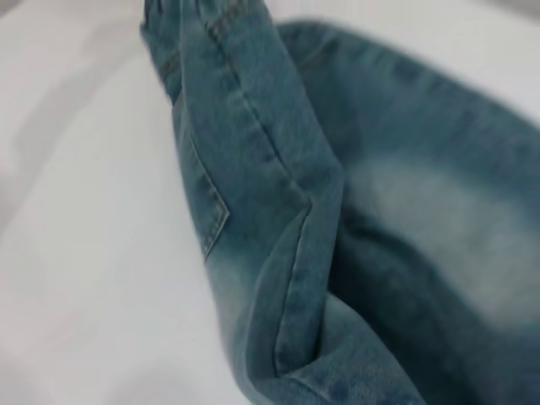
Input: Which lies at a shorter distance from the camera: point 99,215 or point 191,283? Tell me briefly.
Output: The closer one is point 191,283.
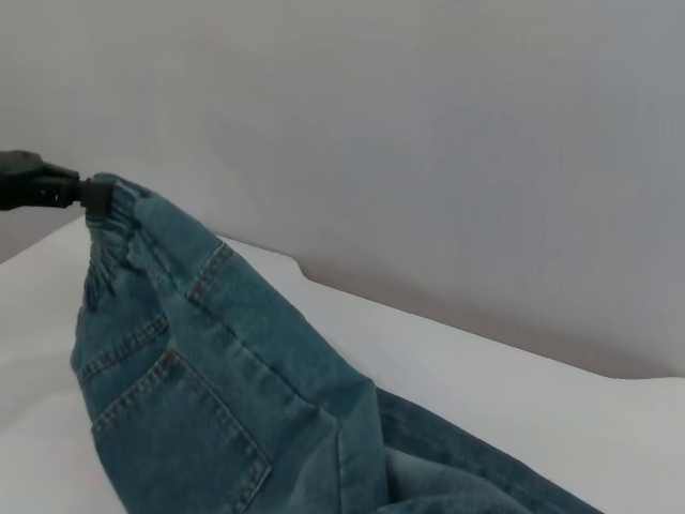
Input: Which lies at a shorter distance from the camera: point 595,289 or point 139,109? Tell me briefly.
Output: The closer one is point 595,289.
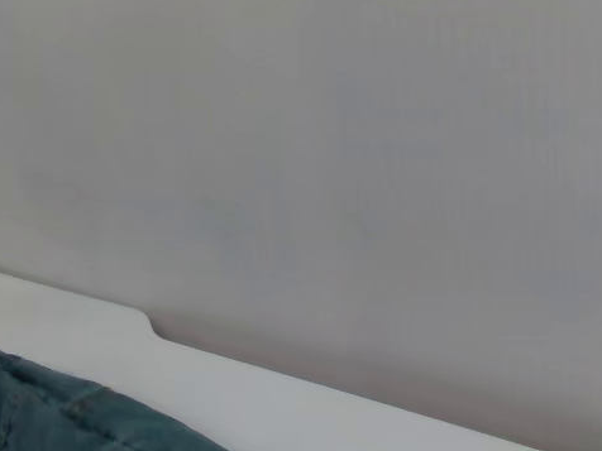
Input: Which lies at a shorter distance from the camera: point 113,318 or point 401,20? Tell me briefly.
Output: The closer one is point 401,20.
